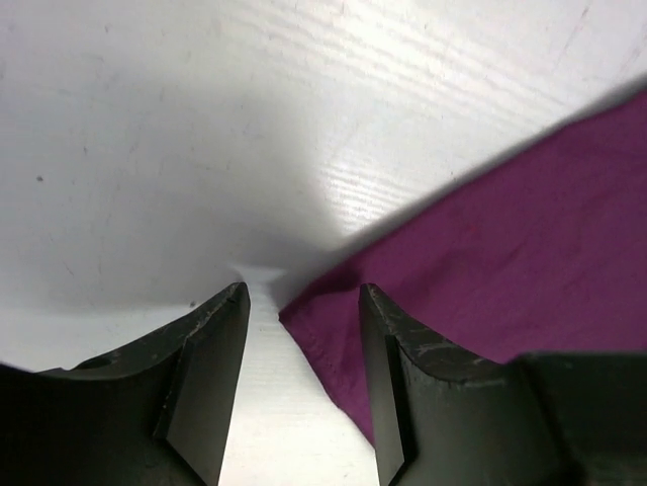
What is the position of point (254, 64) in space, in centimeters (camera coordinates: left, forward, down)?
(1.7, 11.0, -5.1)

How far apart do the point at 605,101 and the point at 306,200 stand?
11.8 cm

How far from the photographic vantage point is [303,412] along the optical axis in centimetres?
20.0

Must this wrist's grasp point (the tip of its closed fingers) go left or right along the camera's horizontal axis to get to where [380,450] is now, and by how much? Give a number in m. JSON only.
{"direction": "right", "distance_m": 0.022}

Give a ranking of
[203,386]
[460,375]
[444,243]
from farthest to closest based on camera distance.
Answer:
[444,243] > [203,386] > [460,375]

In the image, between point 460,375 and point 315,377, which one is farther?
point 315,377

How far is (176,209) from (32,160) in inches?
1.58

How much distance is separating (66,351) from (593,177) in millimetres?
219

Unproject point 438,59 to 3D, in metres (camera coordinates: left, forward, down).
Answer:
(-0.038, 0.123, -0.058)

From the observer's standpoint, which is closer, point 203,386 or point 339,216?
point 203,386

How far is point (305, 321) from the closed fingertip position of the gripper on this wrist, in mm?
21

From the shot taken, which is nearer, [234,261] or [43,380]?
[43,380]

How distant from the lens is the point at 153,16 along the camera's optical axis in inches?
3.89

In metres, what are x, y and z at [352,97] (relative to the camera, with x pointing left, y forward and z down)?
(-0.011, 0.122, -0.046)

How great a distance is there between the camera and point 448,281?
17.5cm

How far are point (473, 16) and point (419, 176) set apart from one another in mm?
52

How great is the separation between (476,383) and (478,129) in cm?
12.0

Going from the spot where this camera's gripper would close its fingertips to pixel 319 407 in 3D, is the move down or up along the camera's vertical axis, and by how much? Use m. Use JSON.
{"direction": "down", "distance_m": 0.065}

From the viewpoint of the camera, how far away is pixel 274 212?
0.136 metres

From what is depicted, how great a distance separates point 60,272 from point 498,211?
16.3cm

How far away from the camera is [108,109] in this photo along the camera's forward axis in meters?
0.107

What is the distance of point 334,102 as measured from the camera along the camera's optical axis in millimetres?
122

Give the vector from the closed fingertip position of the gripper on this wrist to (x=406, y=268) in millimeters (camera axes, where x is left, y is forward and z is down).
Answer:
(-43, 16, -8)

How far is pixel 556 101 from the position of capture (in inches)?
5.58

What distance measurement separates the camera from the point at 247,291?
0.149m

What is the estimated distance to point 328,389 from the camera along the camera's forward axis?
0.191 m

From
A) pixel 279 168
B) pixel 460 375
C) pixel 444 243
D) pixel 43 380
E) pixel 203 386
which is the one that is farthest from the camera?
pixel 444 243
